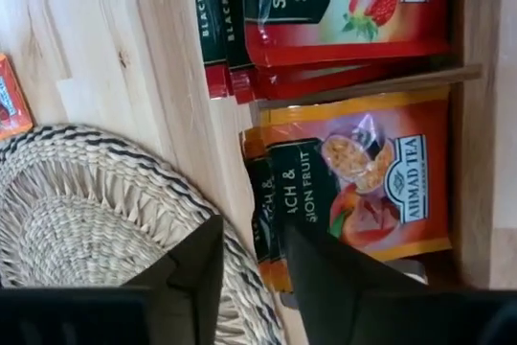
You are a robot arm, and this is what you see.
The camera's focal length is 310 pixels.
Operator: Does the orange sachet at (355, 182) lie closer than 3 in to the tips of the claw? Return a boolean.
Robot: True
